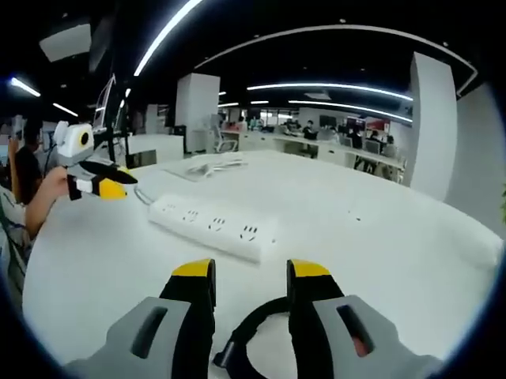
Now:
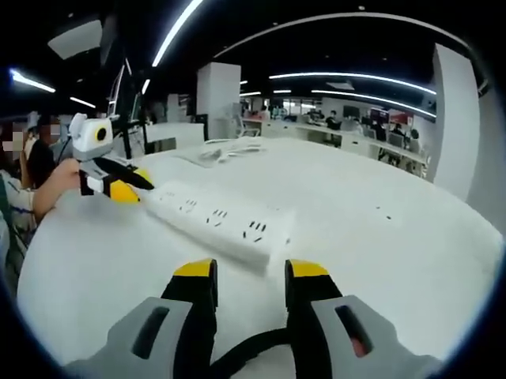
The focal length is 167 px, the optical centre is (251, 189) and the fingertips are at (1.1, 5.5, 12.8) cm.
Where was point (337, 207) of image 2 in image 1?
[315, 214]
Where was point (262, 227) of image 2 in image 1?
[253, 230]
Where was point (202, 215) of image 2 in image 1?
[203, 222]
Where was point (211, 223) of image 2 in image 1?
[212, 228]
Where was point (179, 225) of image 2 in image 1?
[179, 230]
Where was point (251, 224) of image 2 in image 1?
[244, 228]
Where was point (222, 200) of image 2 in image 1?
[215, 208]
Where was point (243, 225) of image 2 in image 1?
[239, 229]
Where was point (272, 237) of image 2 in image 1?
[262, 237]
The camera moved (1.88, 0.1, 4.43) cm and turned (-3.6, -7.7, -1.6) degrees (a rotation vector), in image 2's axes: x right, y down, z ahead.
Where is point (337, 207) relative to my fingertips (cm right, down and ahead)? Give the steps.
Same point in image 1: (315, 214)
Lens distortion: small
Corrected for the turn = (315, 214) rotated by (3.6, 7.7, 1.6) degrees = (341, 207)
Parallax in x = 341 - 337 = 4 px, too small to triangulate
Depth ≈ 24.6 cm
Right of the camera ≈ 14.1 cm
Down from the camera ≈ 2.9 cm
Offset = (right, down, depth) - fingertips = (14.1, 2.9, 24.6) - (1.1, 5.5, 12.8) = (13.0, -2.6, 11.8) cm
Between the fingers? no
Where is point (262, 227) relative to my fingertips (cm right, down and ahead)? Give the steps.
Same point in image 1: (253, 230)
Lens distortion: too large to triangulate
Depth ≈ 15.8 cm
Right of the camera = (x - centre x) · depth / focal length = (262 - 251) · 15.8 / 167 = 1.0 cm
Down from the camera = (y - centre y) · depth / focal length = (227 - 189) · 15.8 / 167 = 3.6 cm
Offset = (right, down, depth) - fingertips = (1.0, 3.6, 15.8) - (1.1, 5.5, 12.8) = (-0.1, -1.9, 3.0) cm
Between the fingers? no
